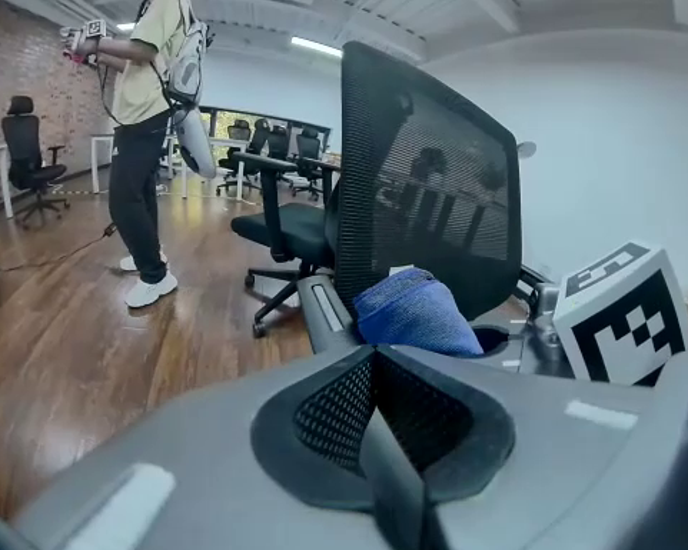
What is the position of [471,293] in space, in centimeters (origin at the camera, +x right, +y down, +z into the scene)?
(26.9, 4.6, 41.8)

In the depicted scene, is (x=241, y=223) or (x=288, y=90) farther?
(x=288, y=90)

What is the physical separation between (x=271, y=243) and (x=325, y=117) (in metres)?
4.416

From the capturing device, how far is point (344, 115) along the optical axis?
21.9cm

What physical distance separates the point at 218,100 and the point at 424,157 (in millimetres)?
5025

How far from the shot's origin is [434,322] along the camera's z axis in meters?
0.149

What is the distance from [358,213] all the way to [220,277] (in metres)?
1.260

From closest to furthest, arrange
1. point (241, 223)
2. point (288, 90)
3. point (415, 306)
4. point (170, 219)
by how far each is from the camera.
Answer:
point (415, 306), point (241, 223), point (170, 219), point (288, 90)

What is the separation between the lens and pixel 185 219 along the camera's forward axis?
1.817 meters

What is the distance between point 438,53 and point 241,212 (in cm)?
352.6

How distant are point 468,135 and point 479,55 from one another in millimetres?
2961

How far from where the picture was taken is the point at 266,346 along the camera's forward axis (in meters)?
0.914

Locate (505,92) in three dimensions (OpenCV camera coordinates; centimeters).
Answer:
(167.2, -188.6, 138.8)

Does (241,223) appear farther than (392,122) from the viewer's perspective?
Yes

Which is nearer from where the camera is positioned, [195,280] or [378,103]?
[378,103]

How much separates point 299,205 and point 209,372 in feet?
3.067

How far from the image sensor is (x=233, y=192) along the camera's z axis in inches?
115.88

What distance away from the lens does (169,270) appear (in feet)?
3.718

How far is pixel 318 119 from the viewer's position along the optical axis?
3.839 meters

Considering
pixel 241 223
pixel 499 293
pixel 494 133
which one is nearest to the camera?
pixel 494 133

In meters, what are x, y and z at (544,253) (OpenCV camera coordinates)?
(1.726, -0.128, 1.416)

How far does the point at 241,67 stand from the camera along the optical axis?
2.850m

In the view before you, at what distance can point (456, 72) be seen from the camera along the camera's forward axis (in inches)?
72.97
